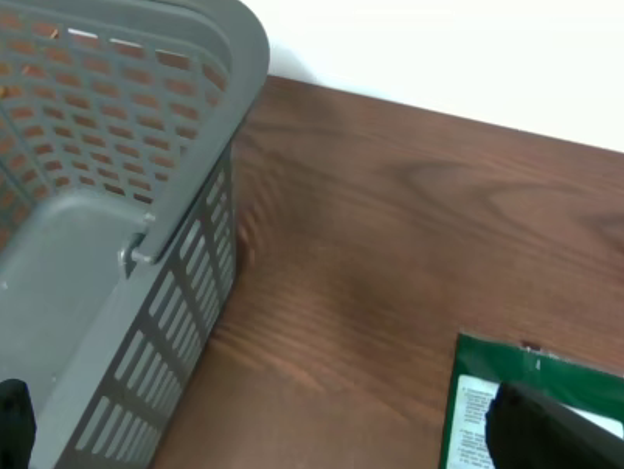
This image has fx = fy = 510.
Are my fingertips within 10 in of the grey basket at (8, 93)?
No
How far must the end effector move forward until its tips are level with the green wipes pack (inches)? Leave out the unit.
9.9
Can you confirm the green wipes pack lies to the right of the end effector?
Yes
